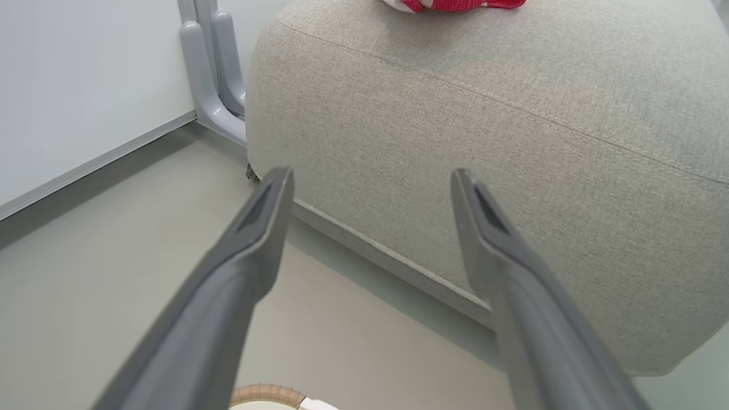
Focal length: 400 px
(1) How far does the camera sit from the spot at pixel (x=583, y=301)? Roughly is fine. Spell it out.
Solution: Three hundred seventy millimetres.
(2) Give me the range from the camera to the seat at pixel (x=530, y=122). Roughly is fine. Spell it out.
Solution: Three hundred forty-three millimetres.
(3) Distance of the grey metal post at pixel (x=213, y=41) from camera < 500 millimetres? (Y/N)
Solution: N.
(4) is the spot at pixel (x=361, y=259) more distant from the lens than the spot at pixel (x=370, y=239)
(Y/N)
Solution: Y.
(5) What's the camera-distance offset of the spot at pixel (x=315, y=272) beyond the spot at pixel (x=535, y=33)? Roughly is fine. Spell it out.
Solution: Two hundred eight millimetres.
